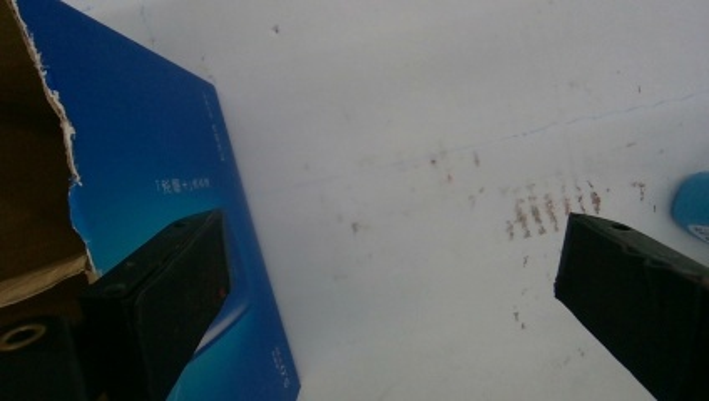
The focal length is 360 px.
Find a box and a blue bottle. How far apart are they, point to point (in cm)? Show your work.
Box: pixel (116, 137), depth ≈ 14.1 cm
Blue bottle: pixel (689, 204), depth ≈ 25.1 cm
Gap across the image ≈ 32.8 cm
Depth gap = 25.1 - 14.1 = 11.0 cm
Straight-line distance = sqrt(gap across the image^2 + depth gap^2) = sqrt(32.8^2 + 11.0^2) = 34.6 cm
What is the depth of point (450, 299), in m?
0.281
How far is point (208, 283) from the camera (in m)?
0.085
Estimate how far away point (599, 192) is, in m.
0.268
